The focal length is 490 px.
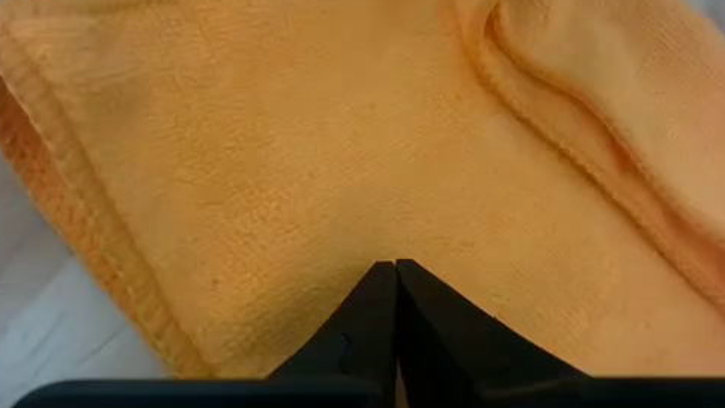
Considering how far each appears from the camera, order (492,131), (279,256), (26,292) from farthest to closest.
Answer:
(492,131) → (279,256) → (26,292)

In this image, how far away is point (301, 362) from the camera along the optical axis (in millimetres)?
62

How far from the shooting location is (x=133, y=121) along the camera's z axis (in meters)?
0.108

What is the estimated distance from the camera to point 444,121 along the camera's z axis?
0.464 feet

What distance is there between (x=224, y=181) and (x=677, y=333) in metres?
0.134

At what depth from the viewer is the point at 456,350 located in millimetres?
66

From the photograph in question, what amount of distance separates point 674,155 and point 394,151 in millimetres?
96

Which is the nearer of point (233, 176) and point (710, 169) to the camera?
point (233, 176)

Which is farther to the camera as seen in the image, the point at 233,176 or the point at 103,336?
the point at 233,176

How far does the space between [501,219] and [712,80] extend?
0.104 m

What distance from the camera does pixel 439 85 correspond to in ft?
0.478

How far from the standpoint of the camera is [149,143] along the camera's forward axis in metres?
0.109

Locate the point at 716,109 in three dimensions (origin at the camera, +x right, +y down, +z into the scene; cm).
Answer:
(12.3, -3.3, 17.1)

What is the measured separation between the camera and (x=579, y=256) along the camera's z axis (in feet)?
0.460

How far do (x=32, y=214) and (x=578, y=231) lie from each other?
0.137 m

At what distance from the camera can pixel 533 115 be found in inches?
5.86

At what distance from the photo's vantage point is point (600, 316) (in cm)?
13.7

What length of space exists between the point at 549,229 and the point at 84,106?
122 mm

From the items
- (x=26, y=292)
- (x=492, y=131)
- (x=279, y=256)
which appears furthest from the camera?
(x=492, y=131)

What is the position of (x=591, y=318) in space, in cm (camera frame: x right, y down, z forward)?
(6.3, 3.1, 13.6)

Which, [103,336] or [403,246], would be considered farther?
[403,246]

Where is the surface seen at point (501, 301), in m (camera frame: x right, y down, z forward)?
(0.036, 0.025, 0.127)

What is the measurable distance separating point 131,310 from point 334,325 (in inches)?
1.90
